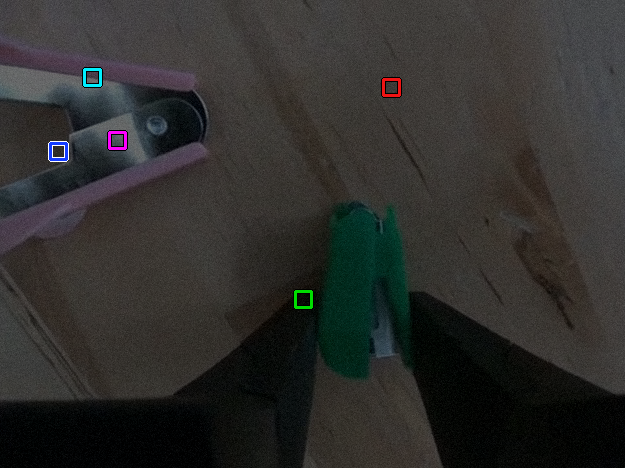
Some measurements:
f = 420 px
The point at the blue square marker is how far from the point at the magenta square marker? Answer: It's about 0.025 meters.
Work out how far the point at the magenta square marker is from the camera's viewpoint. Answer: It's 0.088 meters away.
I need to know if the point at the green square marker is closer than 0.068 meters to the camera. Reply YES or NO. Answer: NO.
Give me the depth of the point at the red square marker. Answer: I'd say 0.095 meters.
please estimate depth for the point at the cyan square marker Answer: Roughly 0.085 meters from the viewpoint.
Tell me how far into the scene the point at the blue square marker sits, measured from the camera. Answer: Somewhere near 0.102 meters.
